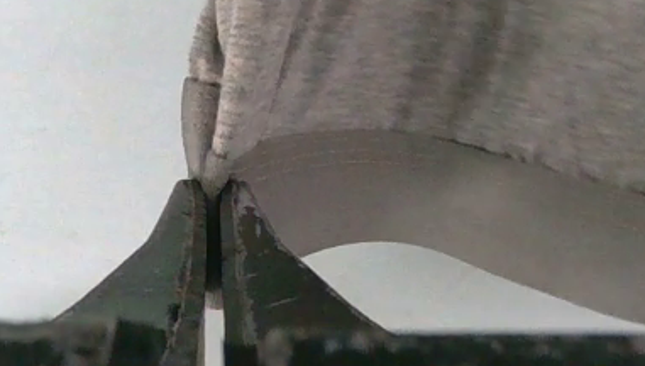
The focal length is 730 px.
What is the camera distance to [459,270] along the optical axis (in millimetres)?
220

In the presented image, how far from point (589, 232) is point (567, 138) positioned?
2.7cm

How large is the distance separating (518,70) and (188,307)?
132mm

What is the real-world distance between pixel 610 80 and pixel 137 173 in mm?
133

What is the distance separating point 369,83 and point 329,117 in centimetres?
1.4

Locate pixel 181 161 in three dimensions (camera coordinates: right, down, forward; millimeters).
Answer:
(-43, -6, 218)

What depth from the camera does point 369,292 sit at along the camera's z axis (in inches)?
8.78

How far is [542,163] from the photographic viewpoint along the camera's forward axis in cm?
19.9

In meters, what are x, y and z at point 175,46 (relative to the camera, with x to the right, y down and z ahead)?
(-0.044, -0.040, 0.209)

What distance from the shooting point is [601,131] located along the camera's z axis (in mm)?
195

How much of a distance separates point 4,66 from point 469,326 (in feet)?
0.527

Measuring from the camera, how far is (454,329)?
22.4 cm

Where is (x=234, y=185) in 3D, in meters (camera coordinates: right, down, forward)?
(-0.017, 0.000, 0.139)

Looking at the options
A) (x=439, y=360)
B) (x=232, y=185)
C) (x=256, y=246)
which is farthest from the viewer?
(x=232, y=185)

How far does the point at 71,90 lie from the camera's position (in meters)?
0.214

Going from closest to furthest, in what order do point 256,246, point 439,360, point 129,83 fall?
1. point 439,360
2. point 256,246
3. point 129,83

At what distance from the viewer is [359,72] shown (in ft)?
0.620

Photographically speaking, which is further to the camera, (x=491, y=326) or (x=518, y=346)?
(x=491, y=326)

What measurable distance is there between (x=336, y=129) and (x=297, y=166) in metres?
0.014

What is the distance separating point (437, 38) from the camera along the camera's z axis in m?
0.191

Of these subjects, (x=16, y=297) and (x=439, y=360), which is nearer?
(x=439, y=360)

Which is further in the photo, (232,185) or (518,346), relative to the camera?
(232,185)

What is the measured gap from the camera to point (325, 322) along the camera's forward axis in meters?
0.082
